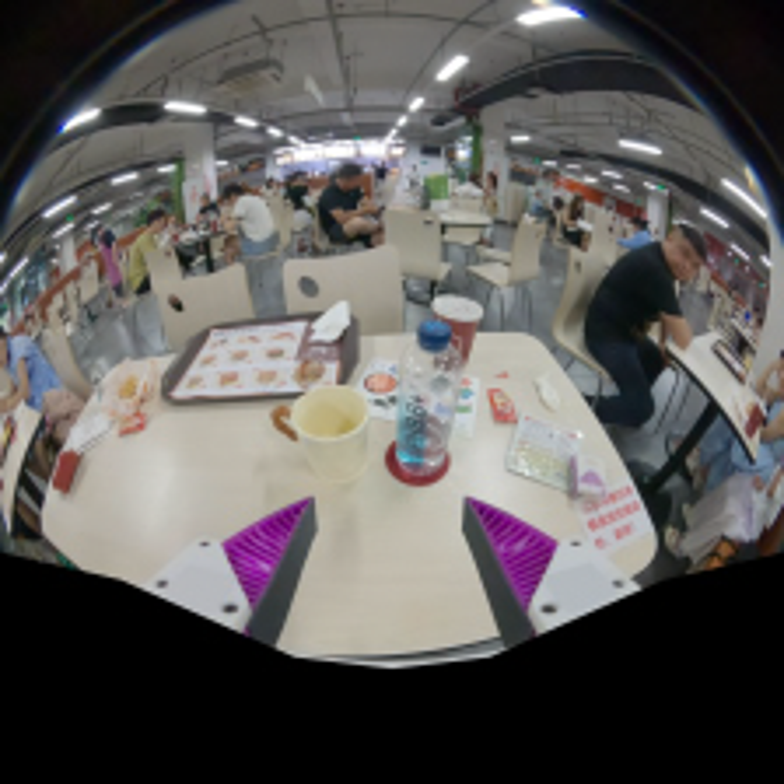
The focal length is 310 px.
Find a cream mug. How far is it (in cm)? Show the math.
Pixel: (330, 421)
Opposite edges: (306, 451), (365, 401)
Apparent span = √((365 − 306)² + (451 − 401)²) = 77 px
Real span ≈ 9.3 cm
Distance = focal length × real span / apparent span = 310 × 9.3 / 77 = 37.4 cm
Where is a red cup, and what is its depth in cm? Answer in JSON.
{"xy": [460, 313], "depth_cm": 50.3}
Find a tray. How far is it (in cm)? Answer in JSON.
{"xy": [348, 348], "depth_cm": 57.5}
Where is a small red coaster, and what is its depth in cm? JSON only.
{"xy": [397, 470], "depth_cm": 40.4}
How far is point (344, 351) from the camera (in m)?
0.573
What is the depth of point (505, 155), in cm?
508.8
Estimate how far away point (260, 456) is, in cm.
41.4
